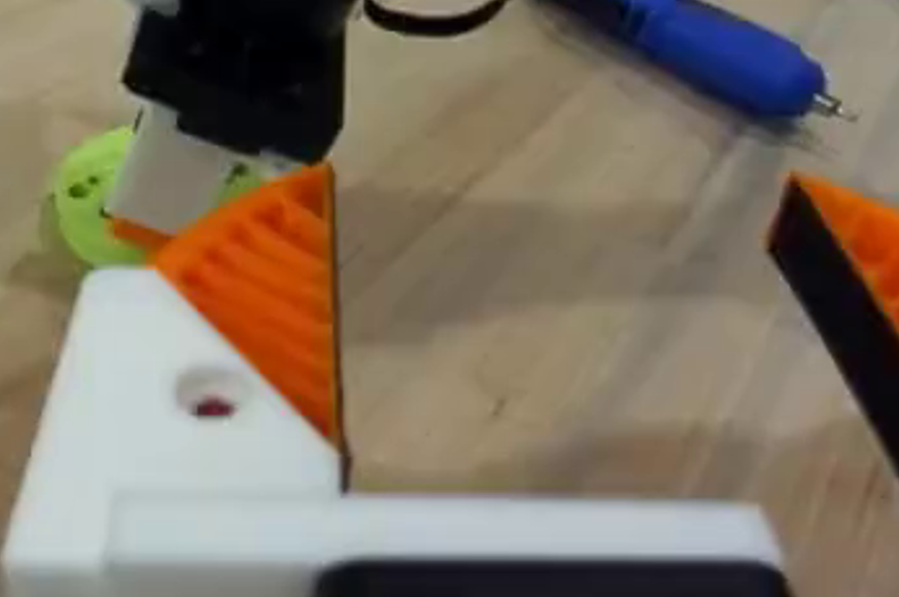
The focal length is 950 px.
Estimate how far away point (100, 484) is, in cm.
12.6
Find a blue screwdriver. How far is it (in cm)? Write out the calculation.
Position in the image: (734, 60)
Endpoints: (675, 75), (706, 7)
Size in pixels = √((706 − 675)² + (75 − 7)²) = 75 px
Real size ≈ 4.3 cm
Depth = focal length × real size / size in pixels = 950 × 4.3 / 75 = 54.5 cm
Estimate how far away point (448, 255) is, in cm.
42.1
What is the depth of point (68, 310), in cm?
36.9
